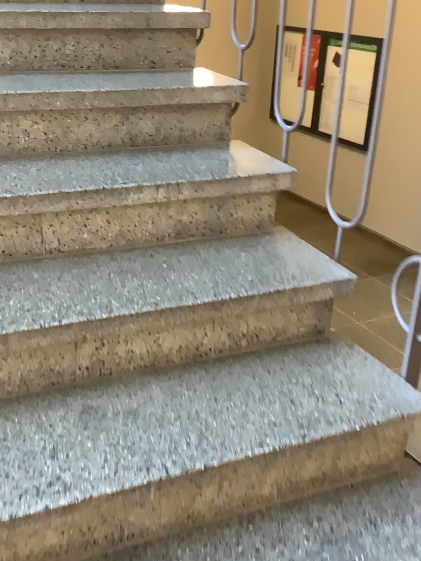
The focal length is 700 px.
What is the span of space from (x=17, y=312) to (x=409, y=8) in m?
0.97

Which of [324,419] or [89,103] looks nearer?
[324,419]

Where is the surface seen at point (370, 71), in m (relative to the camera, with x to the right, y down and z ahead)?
(0.34, -0.45, 1.49)

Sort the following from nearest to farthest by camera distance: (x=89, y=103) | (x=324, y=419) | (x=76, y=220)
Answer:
(x=324, y=419), (x=76, y=220), (x=89, y=103)

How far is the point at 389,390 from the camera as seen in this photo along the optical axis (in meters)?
1.45

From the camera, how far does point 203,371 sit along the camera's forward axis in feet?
4.98

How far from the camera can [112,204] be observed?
160 centimetres

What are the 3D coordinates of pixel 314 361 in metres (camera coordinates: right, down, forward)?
(0.23, 0.18, 1.58)

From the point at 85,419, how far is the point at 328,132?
2.82 ft

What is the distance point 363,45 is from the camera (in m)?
1.50

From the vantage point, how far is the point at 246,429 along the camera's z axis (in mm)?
1314

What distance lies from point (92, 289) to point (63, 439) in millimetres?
338

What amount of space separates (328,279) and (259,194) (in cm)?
30

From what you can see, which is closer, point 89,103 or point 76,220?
point 76,220

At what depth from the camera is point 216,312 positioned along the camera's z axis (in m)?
1.47

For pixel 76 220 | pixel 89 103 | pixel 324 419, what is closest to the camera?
pixel 324 419

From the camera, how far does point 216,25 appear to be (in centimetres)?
204

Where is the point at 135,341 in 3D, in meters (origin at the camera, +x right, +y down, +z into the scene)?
(-0.15, 0.12, 1.41)

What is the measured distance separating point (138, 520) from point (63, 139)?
1.01 m

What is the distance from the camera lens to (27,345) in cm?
132

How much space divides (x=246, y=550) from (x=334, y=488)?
24 cm

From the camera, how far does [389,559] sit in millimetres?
1268
